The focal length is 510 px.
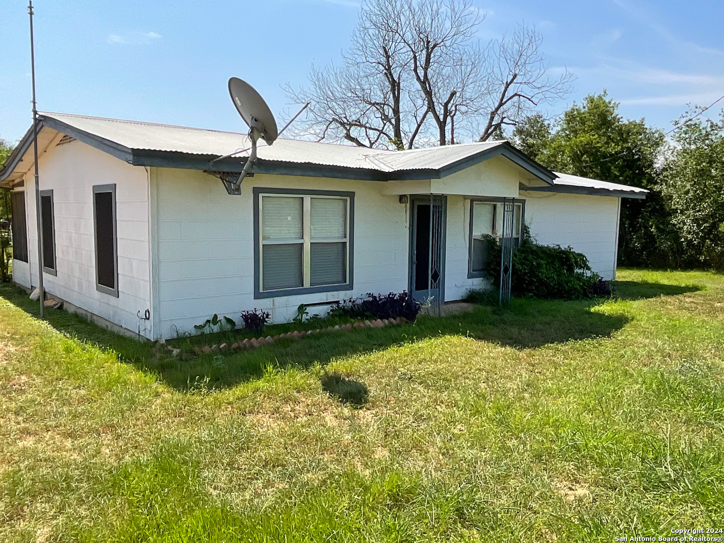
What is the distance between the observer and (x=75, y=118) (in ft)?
23.8

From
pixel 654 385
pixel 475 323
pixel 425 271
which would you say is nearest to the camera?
pixel 654 385

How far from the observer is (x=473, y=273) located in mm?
9641

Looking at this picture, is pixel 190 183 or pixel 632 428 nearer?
pixel 632 428

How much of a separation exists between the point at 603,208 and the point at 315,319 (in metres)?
8.41

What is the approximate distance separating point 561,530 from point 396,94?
27.7 metres

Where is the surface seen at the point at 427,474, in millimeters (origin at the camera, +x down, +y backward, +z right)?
(1282, -3232, 410)

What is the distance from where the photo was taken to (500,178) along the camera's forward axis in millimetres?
8430

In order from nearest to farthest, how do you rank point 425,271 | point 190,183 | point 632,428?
point 632,428 → point 190,183 → point 425,271

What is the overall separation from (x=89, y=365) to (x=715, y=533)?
539cm

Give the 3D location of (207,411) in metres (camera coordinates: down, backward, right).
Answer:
(1.16, -4.25, -1.28)

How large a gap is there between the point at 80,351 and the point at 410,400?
3.85m

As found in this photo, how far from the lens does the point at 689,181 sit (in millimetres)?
14703

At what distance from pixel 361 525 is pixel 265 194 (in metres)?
4.86

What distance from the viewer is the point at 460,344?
641 cm

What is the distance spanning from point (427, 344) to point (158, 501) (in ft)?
13.2

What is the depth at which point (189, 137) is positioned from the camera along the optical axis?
727 cm

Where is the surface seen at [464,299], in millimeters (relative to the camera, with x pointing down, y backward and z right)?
(514, -9453, 1886)

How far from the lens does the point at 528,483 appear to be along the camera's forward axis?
3.14m

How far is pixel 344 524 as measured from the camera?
2730 millimetres

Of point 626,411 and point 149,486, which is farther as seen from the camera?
point 626,411

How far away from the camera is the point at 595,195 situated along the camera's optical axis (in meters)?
11.8
